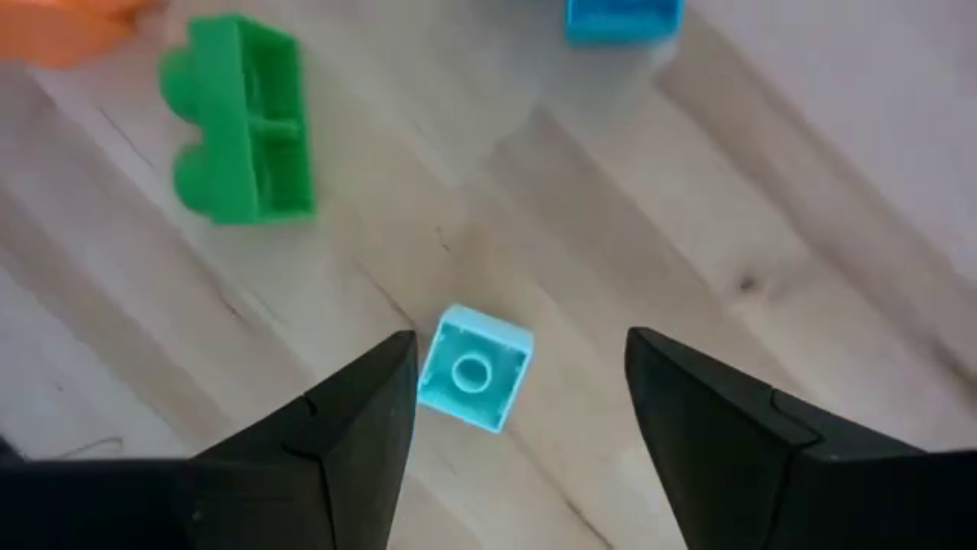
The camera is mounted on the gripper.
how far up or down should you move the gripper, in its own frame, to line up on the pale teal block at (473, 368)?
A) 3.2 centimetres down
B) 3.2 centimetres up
A)
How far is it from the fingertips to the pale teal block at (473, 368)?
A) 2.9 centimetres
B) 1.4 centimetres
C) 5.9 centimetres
C)
